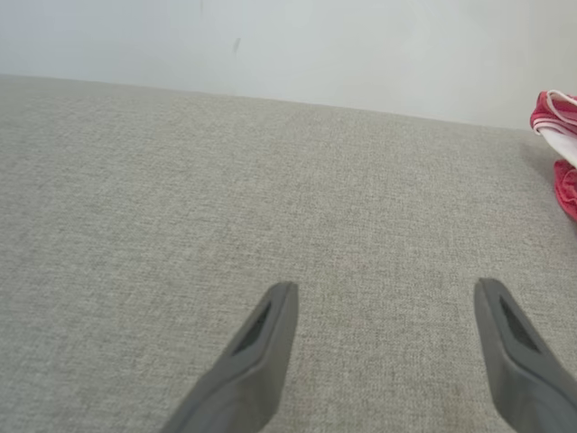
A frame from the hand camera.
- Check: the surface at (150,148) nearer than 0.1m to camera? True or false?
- false
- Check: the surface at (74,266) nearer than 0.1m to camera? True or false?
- false
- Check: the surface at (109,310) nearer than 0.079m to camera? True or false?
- false
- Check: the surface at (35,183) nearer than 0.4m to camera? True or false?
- true
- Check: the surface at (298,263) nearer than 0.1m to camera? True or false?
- false
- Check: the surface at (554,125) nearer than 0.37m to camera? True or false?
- true
